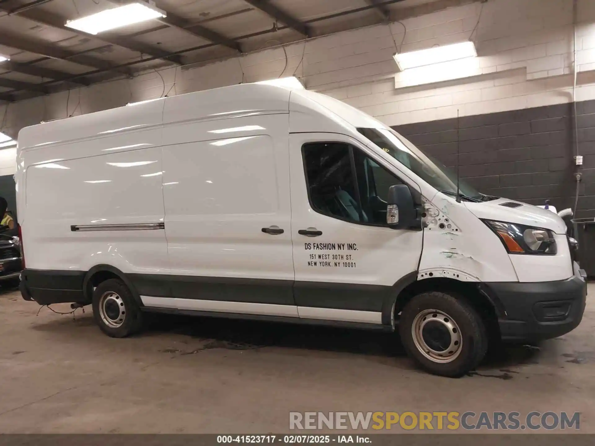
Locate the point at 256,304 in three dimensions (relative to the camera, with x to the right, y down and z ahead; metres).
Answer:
(-0.38, 0.75, 4.25)

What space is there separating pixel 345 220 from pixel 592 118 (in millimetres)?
5299

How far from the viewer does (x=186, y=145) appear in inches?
175

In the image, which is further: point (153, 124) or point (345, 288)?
point (153, 124)

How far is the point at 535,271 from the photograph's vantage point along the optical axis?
3.40 metres

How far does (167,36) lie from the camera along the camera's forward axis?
29.3 ft

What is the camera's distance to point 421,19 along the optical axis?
25.5ft

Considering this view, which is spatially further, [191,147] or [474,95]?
[474,95]

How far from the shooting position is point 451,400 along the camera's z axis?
10.7 feet

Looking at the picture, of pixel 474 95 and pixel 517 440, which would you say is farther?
pixel 474 95

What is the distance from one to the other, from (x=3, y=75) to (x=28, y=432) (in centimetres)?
1078

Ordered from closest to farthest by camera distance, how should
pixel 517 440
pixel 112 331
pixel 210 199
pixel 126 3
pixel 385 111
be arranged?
1. pixel 517 440
2. pixel 210 199
3. pixel 112 331
4. pixel 126 3
5. pixel 385 111

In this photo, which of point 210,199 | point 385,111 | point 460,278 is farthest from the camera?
point 385,111

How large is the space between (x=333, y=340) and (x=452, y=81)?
16.8 feet

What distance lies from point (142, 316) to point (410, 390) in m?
3.07

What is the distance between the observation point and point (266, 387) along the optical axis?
143 inches

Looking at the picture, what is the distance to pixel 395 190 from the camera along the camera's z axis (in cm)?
346

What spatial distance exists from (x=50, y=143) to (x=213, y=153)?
7.49ft

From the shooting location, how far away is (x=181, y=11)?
783 centimetres

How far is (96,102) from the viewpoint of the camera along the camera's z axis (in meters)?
11.5

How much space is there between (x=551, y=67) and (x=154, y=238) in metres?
6.34

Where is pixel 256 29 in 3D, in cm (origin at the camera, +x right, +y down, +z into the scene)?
(-78, -367, 873)

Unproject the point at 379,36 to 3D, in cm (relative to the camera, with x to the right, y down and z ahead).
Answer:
(144, -329, 811)
